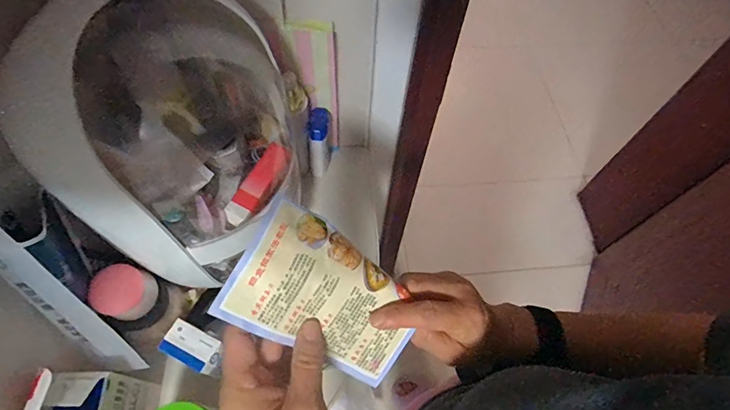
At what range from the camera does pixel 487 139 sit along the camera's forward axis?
1642 mm

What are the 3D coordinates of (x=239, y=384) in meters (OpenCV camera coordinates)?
(-0.076, 0.109, 0.246)

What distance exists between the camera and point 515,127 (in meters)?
1.641

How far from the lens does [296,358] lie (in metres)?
0.260

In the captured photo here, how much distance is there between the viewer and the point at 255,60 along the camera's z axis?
414 millimetres

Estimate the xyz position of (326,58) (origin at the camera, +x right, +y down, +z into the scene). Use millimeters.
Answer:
(-51, -193, 539)

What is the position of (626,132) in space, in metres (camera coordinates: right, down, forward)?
(0.978, -0.270, 1.525)

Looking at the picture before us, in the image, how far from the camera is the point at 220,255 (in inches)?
19.35

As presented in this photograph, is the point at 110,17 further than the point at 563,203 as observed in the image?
No

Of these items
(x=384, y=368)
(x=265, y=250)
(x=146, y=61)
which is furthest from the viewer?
(x=146, y=61)

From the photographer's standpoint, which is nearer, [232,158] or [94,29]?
[94,29]

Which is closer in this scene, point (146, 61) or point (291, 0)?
point (146, 61)

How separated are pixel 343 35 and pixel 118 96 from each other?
0.286 metres

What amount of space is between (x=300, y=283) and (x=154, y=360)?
1.252 ft

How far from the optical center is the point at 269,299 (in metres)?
0.261

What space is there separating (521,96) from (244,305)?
1605 millimetres

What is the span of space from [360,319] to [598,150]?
1.691 meters

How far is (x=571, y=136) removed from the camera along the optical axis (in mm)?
1624

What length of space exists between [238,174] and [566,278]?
1226 mm

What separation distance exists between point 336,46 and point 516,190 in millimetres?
1205

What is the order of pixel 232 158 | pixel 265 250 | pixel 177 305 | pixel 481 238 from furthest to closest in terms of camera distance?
pixel 481 238 → pixel 177 305 → pixel 232 158 → pixel 265 250

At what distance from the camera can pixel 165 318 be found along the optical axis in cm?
53.2

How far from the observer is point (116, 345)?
430 mm
